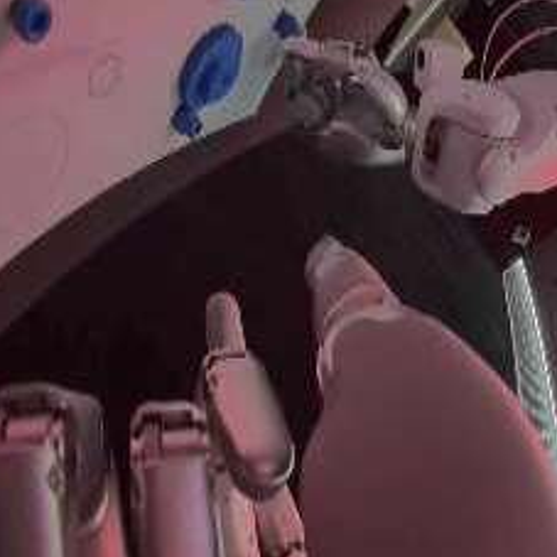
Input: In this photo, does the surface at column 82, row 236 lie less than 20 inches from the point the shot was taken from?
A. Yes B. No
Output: A.
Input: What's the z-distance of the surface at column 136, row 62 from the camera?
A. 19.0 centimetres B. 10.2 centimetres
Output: A.
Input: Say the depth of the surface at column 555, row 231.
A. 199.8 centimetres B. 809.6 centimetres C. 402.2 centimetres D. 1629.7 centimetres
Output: A.
